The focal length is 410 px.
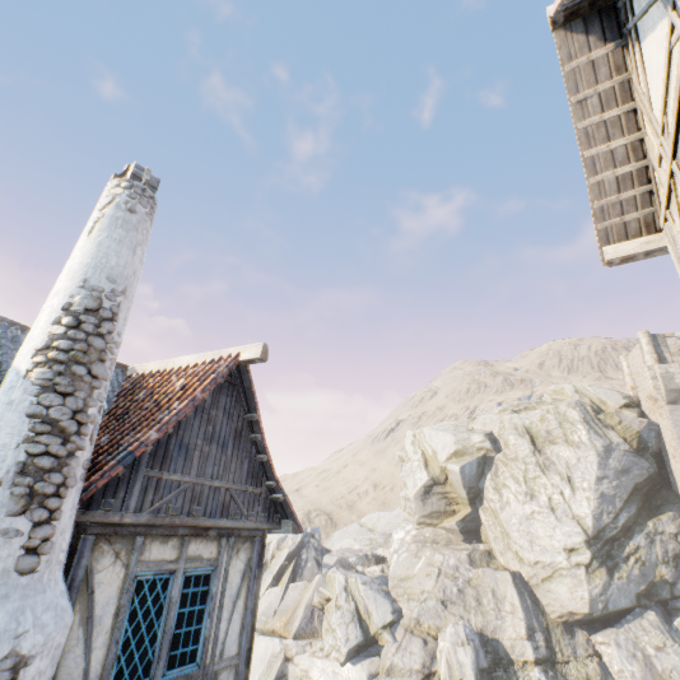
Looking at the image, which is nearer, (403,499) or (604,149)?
(604,149)

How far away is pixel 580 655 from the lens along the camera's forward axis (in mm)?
24127

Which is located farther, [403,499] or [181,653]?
[403,499]

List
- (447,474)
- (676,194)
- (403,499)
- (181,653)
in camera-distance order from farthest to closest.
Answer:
(403,499)
(447,474)
(181,653)
(676,194)

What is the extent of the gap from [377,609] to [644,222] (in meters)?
28.9

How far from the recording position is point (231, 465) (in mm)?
7615

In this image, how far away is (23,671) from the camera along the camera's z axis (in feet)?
13.1

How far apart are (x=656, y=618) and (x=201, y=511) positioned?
30.7m

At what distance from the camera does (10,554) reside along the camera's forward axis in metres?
4.20

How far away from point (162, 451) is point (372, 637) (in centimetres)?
2636

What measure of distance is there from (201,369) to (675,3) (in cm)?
805

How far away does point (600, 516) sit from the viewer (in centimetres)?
2660

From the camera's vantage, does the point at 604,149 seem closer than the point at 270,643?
Yes

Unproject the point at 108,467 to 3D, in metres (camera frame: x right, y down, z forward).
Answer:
(-2.87, 1.58, 5.35)

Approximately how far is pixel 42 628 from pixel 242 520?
3618 millimetres

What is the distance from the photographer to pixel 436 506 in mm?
34486

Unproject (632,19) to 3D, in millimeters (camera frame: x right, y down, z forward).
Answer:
(3741, -4101, 4794)

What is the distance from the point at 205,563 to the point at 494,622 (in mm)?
26312

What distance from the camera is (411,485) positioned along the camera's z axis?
3590 centimetres

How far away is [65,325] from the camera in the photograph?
5126 mm

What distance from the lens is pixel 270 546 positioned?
1369 inches

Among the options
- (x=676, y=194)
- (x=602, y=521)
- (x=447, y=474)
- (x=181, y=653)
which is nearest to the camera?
(x=676, y=194)

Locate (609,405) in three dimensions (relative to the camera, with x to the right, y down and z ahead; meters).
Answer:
(22.22, 5.33, 32.70)
